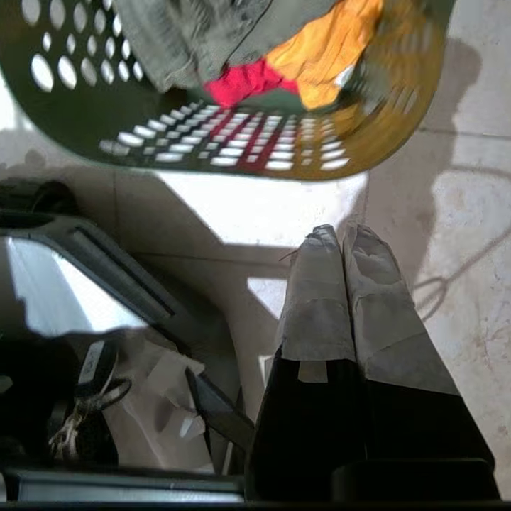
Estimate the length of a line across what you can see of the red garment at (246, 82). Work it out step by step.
True size ≈ 8.3 cm
Opposite edges: (208, 91), (280, 76)
Apparent size = √((280 - 208)² + (91 - 76)²) = 74 px
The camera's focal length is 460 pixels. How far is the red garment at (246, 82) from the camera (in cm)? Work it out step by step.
Depth = focal length × true size / apparent size = 460 × 8.3 / 74 = 51.6 cm
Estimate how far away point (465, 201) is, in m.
0.61
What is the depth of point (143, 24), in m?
0.40
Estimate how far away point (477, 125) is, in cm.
57.7
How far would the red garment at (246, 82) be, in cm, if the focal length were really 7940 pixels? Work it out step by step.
Depth = focal length × true size / apparent size = 7940 × 8.3 / 74 = 890.6 cm
